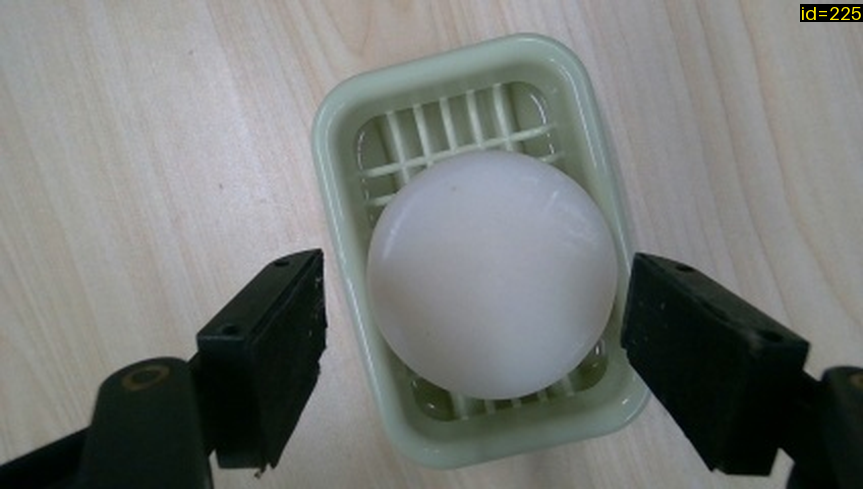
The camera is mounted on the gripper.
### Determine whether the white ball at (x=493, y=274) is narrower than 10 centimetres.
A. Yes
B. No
A.

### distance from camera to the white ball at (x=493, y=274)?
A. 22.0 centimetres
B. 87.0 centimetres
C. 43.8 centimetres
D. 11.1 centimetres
D.

